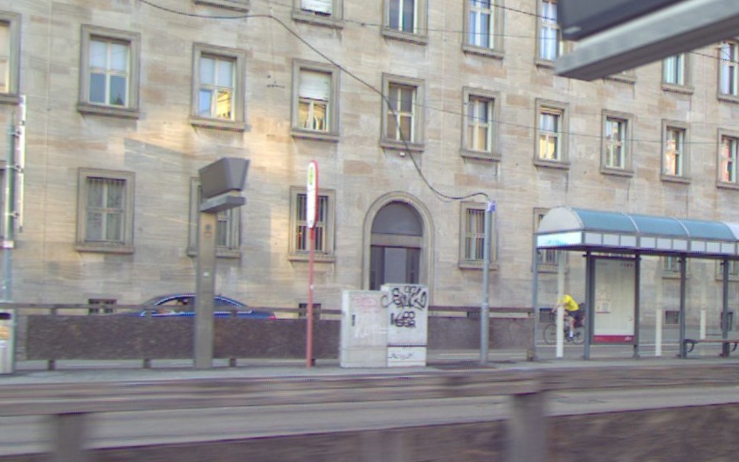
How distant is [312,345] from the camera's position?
50.8 ft

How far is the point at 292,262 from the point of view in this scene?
97.8 ft

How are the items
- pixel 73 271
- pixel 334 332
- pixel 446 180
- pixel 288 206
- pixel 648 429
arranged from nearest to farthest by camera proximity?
pixel 648 429 < pixel 334 332 < pixel 73 271 < pixel 288 206 < pixel 446 180

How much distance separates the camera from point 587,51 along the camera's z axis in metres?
4.92

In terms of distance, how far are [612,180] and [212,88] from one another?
55.4ft

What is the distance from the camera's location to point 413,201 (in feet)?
104

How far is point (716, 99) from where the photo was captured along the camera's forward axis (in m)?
38.5

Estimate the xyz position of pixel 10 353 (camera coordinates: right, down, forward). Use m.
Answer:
(-5.39, 1.79, 13.48)

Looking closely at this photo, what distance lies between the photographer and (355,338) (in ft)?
51.1

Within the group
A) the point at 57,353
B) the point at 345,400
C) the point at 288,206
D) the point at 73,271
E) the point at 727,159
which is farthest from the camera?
the point at 727,159

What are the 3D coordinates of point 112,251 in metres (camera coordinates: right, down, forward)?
(-7.89, 0.65, 27.47)

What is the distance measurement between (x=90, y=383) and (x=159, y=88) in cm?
1792

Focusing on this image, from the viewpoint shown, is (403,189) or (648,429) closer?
(648,429)

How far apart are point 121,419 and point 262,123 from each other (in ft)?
68.3

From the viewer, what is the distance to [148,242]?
27.9 m

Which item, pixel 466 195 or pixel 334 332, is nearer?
pixel 334 332

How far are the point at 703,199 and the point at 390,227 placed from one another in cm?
1562

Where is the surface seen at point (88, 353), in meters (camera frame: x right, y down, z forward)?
(-4.42, 1.88, 14.03)

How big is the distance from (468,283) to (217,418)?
2353 cm

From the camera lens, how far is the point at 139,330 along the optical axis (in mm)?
14327

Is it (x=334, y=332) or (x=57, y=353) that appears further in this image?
(x=334, y=332)

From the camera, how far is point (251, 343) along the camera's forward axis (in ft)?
49.4

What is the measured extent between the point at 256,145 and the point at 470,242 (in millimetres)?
9044
